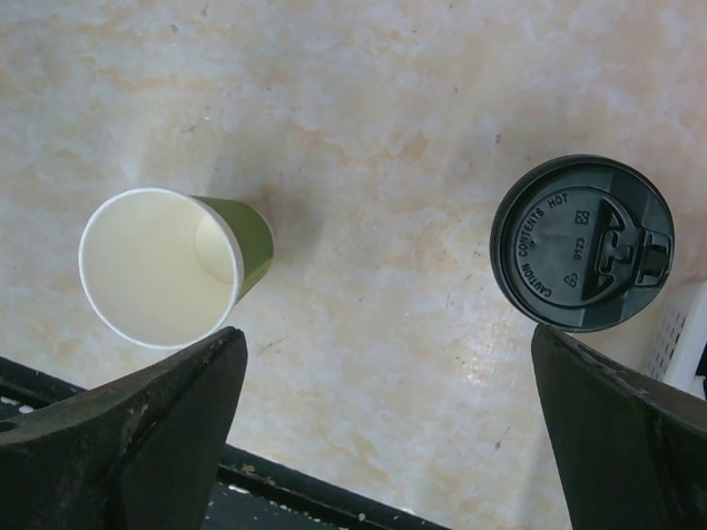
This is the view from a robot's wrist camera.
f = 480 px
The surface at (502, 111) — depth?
32.9 centimetres

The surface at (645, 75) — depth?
30.9 centimetres

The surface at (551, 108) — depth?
32.3 centimetres

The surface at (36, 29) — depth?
36.9 centimetres

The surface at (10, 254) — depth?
40.5 centimetres

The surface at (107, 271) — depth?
28.4 centimetres

